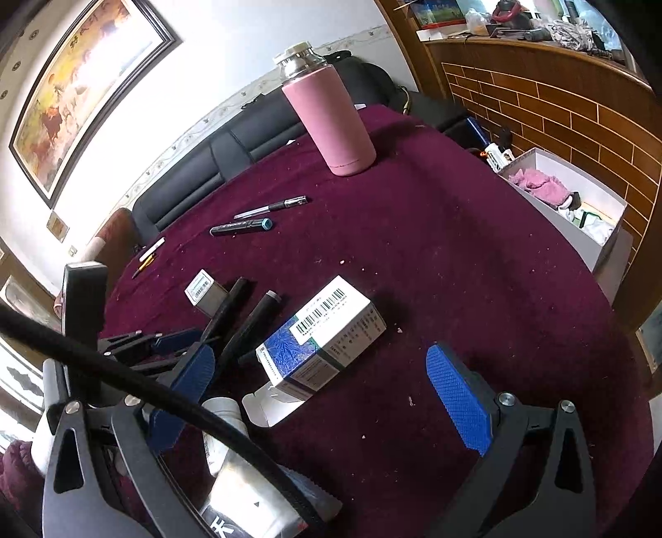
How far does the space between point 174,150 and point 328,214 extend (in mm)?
1614

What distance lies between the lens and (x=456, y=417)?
77mm

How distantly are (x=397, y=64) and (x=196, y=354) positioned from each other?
1698 mm

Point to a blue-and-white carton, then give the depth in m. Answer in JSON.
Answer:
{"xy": [327, 331], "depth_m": 0.142}

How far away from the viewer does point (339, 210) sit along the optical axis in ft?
0.889

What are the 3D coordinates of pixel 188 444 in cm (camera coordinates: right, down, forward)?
(-11.6, 15.4, 16.8)

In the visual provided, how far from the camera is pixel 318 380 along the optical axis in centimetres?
15.0

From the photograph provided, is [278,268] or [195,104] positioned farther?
[195,104]

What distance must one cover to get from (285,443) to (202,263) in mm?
299

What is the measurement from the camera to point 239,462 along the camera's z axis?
0.107 metres

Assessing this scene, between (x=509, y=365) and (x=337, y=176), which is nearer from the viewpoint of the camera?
(x=509, y=365)

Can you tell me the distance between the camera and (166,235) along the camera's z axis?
58.8 centimetres

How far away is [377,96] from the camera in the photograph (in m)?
1.058

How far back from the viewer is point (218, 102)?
3.948 ft

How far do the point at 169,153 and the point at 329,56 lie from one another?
3.838 feet

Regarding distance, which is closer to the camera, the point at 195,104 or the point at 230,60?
the point at 230,60

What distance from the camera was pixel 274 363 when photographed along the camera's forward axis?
0.476ft

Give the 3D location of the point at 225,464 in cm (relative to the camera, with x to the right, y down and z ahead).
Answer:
(-5.2, 10.9, 10.7)
